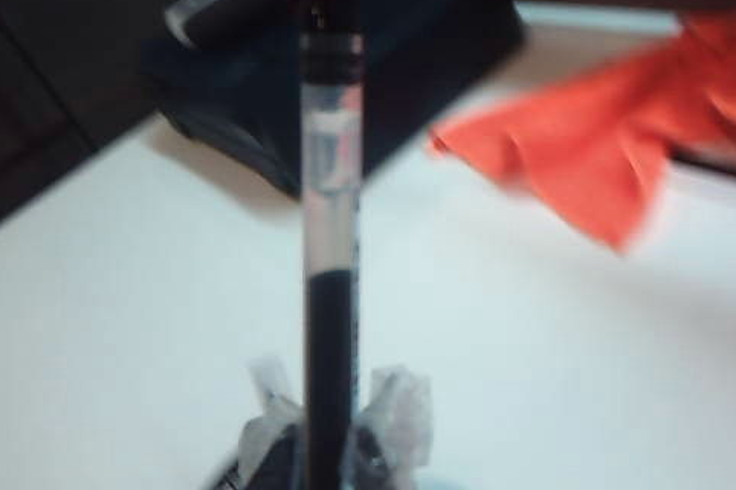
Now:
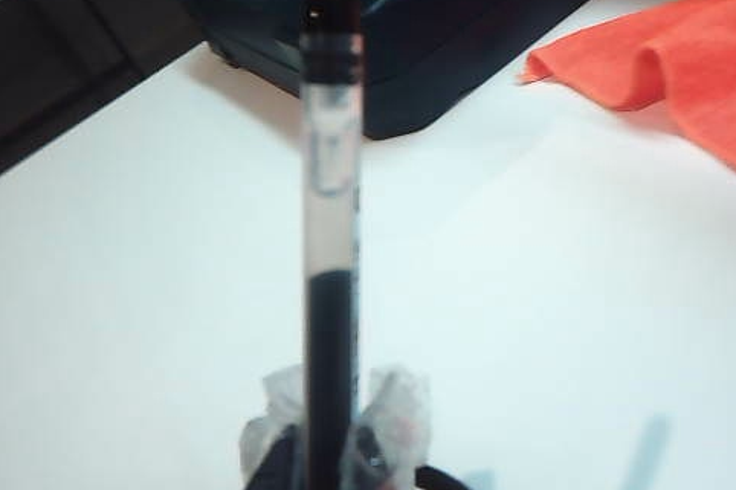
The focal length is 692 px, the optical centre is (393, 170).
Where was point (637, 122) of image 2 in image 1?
[508, 188]
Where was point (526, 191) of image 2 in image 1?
[428, 243]
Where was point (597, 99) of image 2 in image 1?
[481, 170]
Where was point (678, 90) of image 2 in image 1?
[534, 165]
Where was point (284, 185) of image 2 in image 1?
[240, 243]
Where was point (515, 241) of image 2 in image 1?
[419, 281]
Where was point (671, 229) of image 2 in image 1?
[525, 268]
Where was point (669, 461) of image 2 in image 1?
[513, 424]
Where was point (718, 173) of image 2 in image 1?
[559, 226]
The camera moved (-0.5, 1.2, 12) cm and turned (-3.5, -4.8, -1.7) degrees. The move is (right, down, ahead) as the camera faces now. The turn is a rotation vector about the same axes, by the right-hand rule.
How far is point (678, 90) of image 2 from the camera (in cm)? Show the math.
Same point in image 1: (534, 165)
Lens distortion: small
Without the rotation = (534, 165) rotated by (3.5, 4.8, 1.7) degrees = (597, 127)
Parallax in x = 597 - 678 = -81 px
Pixels from centre = 597 - 393 = 204 px
Depth = (focal length · move right - pixels from centre · move ahead) / parallax = (692 · (-0.5) - 204 · 12) / (-81) = (-346 - 2448) / (-81) = -2794 / (-81) = 34.5 cm
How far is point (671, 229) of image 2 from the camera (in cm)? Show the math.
Same point in image 1: (525, 268)
Lens distortion: small
Without the rotation = (525, 268) rotated by (3.5, 4.8, 1.7) degrees = (583, 231)
Parallax in x = 583 - 671 = -88 px
Pixels from centre = 583 - 393 = 190 px
Depth = (focal length · move right - pixels from centre · move ahead) / parallax = (692 · (-0.5) - 190 · 12) / (-88) = (-346 - 2280) / (-88) = -2626 / (-88) = 29.8 cm
